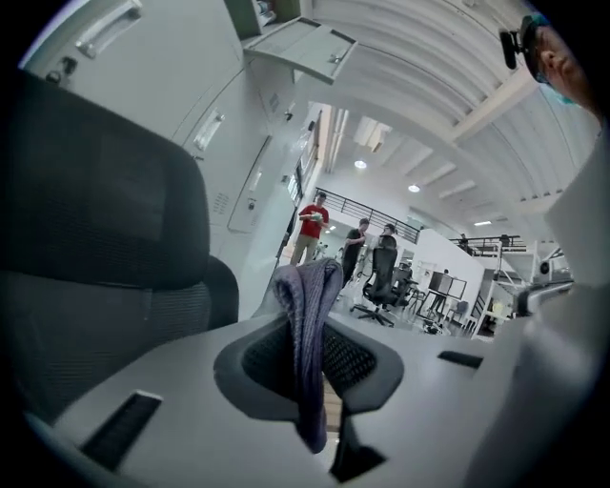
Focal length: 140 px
How far from the cloth at pixel <306, 334> is pixel <196, 254>? Round it. The distance is about 0.13m.
How much distance separates the camera from the cloth at pixel <306, 334>? Round it. The camera is 0.09m from the cloth at pixel <306, 334>.
depth of pixel <220, 297>
Round it. 0.22m.
Which has the lower depth value, pixel <196, 254> or pixel <260, 194>? Closer: pixel <196, 254>
Work out how far pixel <184, 147> is from the camera's viewpoint. Round it. I'd say 0.22m.
How far is pixel <268, 234> from me, looking through this camera? Round it. It's 0.98m away.
Distance of pixel <180, 264> from the lens? Round it. Estimated at 0.13m.
How far off is pixel <184, 147> from pixel <260, 194>? Round it. I get 0.48m.
